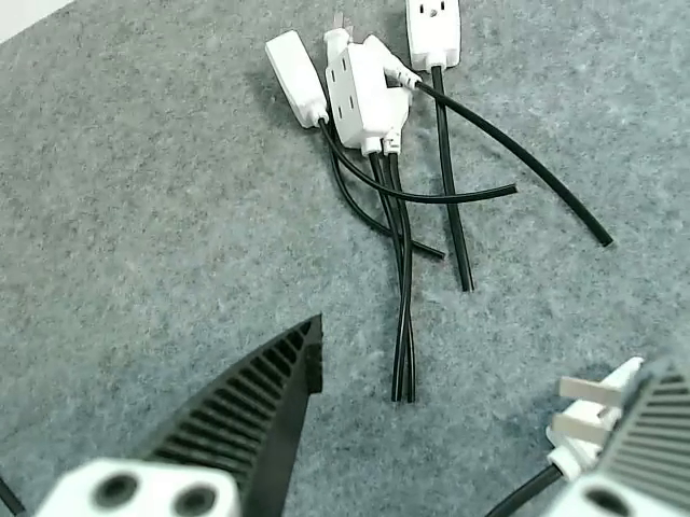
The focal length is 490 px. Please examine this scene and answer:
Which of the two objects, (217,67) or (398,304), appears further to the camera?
(217,67)

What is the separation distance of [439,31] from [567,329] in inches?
6.44

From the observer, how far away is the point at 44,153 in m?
0.305

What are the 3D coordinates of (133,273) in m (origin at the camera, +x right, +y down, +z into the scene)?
(-0.116, 0.007, 0.270)

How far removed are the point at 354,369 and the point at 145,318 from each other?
0.382 feet

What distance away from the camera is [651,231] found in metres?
0.226

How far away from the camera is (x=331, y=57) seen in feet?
0.854

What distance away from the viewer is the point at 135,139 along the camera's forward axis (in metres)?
0.296

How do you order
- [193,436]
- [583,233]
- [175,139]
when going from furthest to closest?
[175,139]
[583,233]
[193,436]

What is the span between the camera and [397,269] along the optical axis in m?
0.242

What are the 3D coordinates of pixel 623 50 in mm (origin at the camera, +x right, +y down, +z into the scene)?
(146, -109, 254)

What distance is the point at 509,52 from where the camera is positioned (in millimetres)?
265

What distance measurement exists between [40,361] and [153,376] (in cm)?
6.9

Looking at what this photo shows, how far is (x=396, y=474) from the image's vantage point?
0.710 ft

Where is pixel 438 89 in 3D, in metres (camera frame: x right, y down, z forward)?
(0.049, -0.088, 0.254)

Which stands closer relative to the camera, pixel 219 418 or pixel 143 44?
pixel 219 418

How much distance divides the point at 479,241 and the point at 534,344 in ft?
0.177

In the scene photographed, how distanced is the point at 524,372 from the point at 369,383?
70mm

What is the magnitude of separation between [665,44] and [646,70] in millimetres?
19

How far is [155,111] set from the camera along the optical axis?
11.76 inches

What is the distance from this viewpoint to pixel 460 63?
269mm

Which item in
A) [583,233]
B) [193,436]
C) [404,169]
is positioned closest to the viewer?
[193,436]

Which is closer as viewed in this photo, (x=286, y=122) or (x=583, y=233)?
(x=583, y=233)
